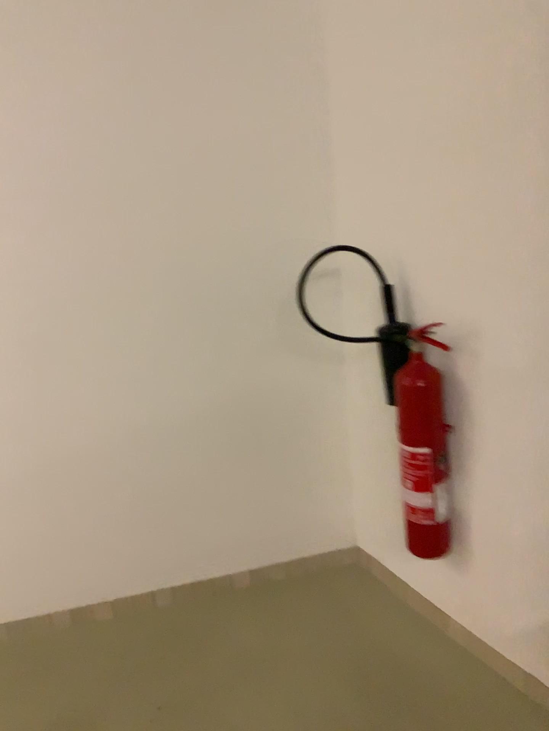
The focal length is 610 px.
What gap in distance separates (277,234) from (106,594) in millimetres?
1445

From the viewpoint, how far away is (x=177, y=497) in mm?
2252

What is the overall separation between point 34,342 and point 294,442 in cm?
99

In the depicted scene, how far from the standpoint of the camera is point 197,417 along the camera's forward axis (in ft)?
7.21

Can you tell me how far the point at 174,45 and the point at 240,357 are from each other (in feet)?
3.39

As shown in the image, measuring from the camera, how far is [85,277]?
200cm

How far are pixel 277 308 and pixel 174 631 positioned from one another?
1.20 metres

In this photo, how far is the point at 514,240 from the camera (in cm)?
150

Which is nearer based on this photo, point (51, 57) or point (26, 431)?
point (51, 57)

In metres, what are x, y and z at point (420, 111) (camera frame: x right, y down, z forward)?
(0.41, -0.68, 1.69)

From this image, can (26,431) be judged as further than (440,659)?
Yes

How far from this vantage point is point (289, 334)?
2.22 metres

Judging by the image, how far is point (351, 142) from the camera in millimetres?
2004

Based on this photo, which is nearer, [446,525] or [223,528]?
[446,525]

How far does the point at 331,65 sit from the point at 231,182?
1.63ft

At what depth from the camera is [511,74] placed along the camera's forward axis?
4.63ft

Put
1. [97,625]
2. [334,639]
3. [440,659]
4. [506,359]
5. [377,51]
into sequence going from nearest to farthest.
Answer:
[506,359], [377,51], [440,659], [334,639], [97,625]

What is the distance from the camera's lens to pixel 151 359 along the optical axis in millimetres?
2113

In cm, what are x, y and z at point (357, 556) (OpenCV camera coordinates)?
(34, 80, 245)

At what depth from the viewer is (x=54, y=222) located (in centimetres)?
194

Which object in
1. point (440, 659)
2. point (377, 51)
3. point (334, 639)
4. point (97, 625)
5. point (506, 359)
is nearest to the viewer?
point (506, 359)

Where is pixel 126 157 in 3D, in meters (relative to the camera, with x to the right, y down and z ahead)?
(-0.47, -0.64, 1.94)

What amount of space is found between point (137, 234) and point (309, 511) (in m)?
1.23
